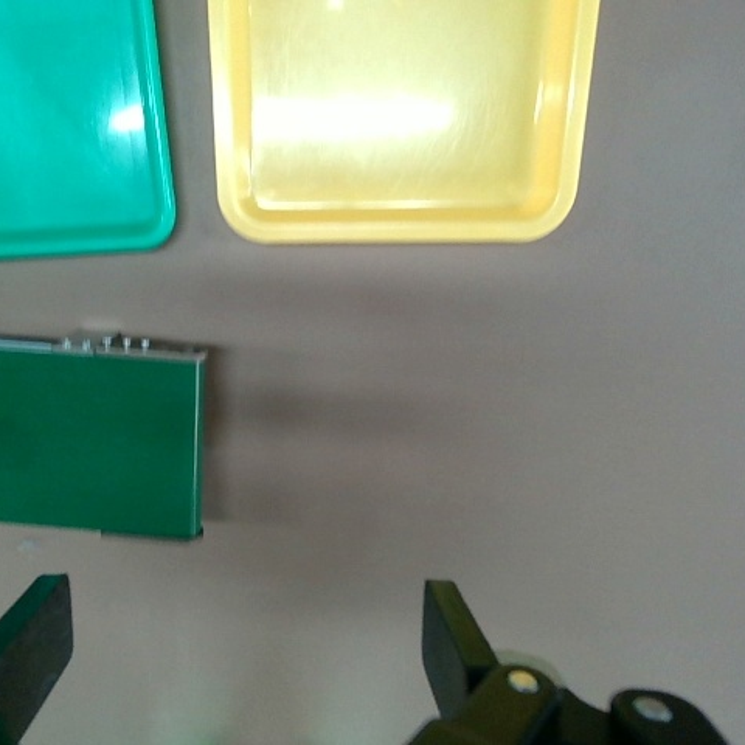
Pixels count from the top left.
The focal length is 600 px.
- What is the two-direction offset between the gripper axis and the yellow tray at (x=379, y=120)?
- right by 3.1 inches, up by 8.6 inches
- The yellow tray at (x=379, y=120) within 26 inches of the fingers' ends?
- yes
